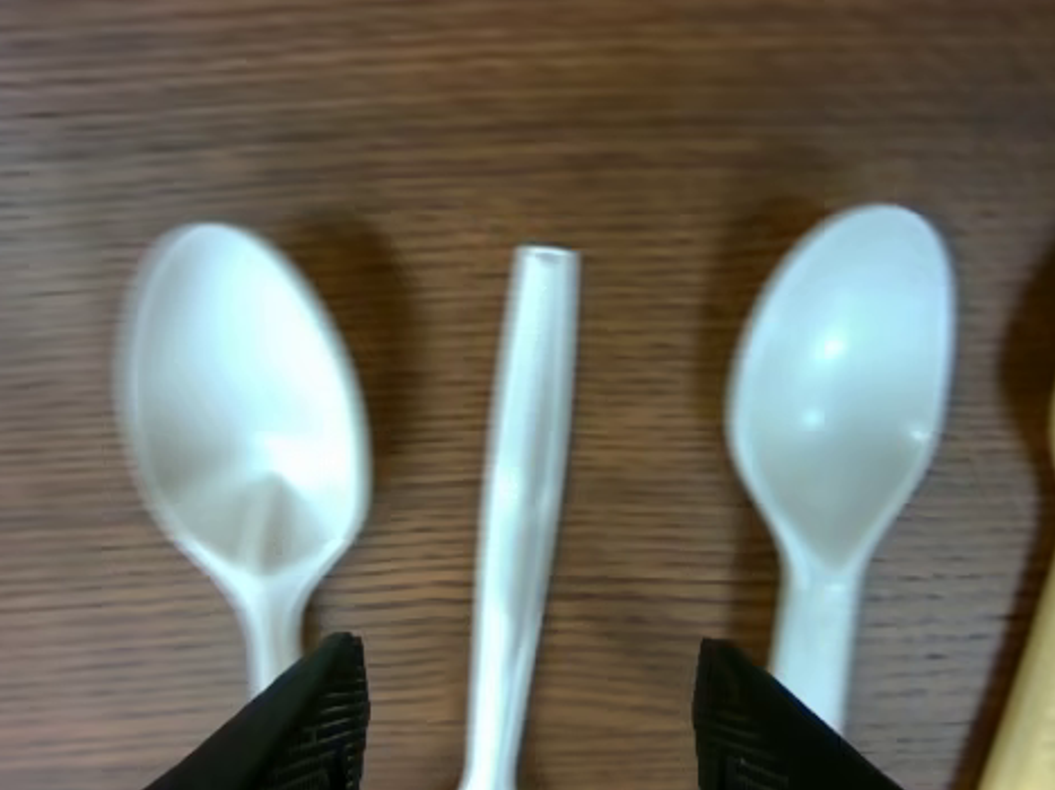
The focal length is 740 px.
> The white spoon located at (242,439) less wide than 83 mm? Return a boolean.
True
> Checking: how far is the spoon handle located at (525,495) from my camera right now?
127 mm.
